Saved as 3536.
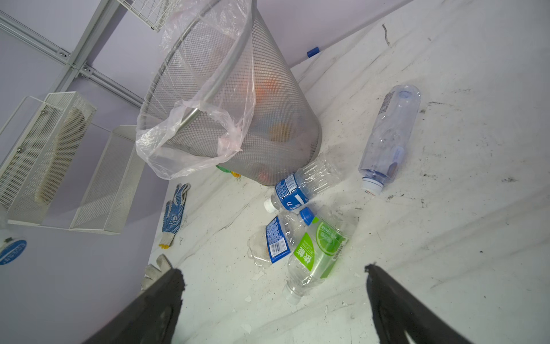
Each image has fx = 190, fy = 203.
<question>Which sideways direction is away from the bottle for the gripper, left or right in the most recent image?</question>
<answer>Left</answer>
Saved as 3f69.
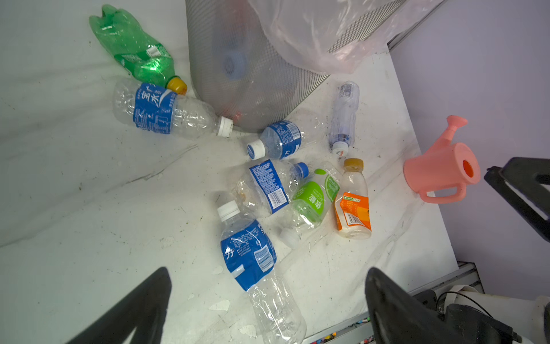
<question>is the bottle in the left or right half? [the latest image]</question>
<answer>Left</answer>
